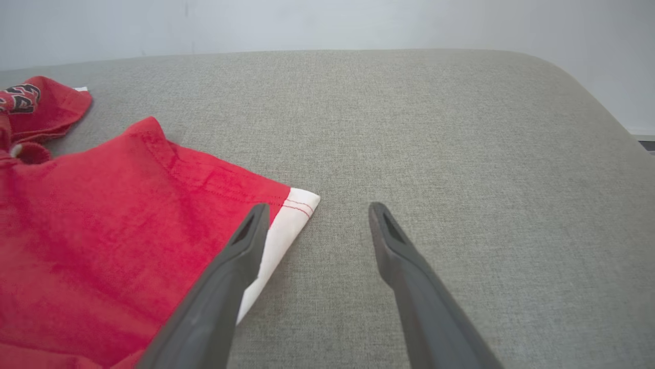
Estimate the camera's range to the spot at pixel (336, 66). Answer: 27.5 centimetres.
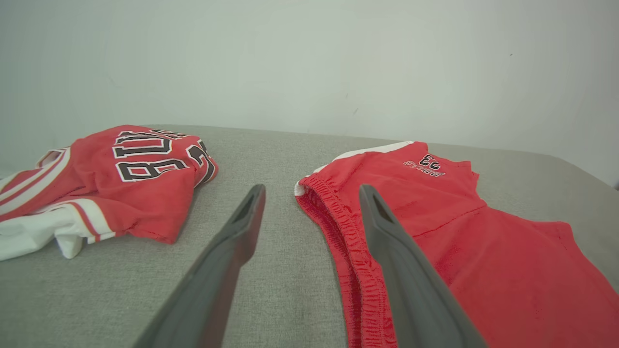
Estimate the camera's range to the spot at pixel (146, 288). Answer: 17.5 centimetres.
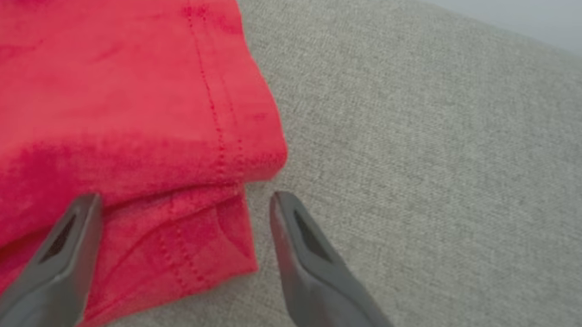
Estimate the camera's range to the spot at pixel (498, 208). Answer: 15.2 centimetres.
